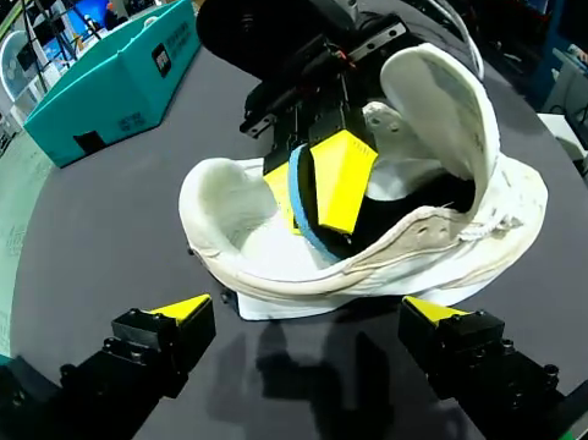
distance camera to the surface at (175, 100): 38 centimeters
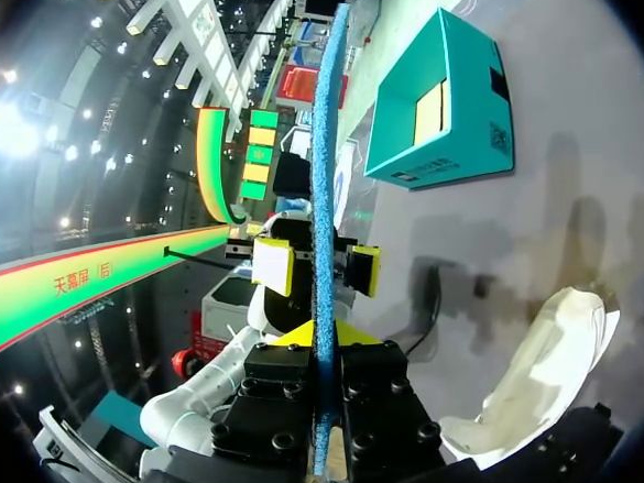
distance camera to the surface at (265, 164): 748 centimeters
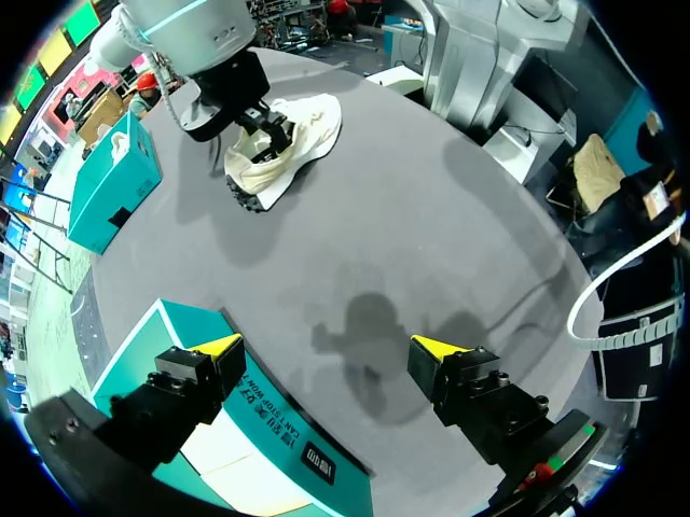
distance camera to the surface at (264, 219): 37 centimeters
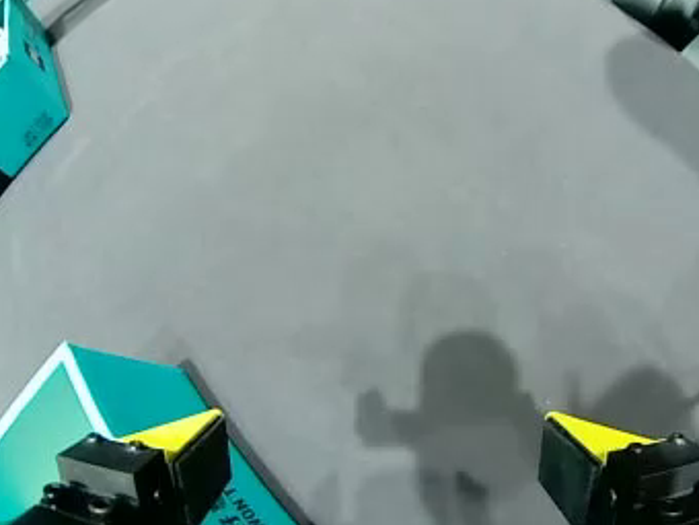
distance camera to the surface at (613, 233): 31 centimeters
